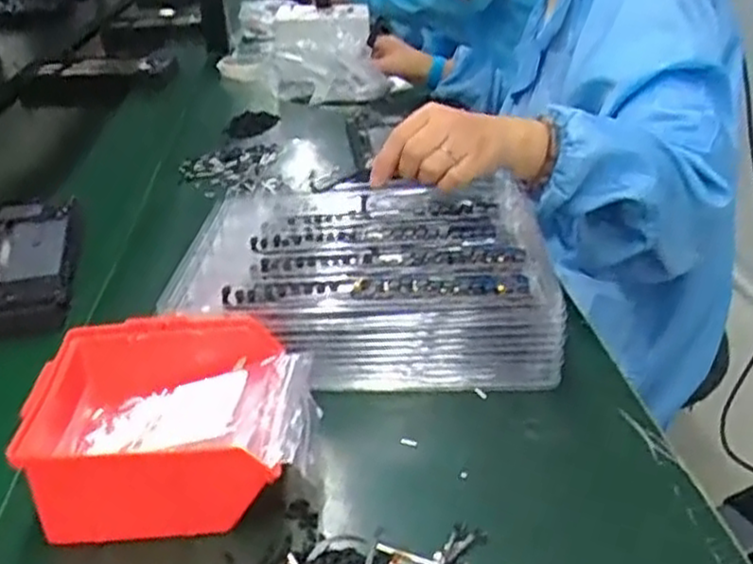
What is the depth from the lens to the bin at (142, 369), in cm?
45.4
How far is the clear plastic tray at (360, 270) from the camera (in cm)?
60.9
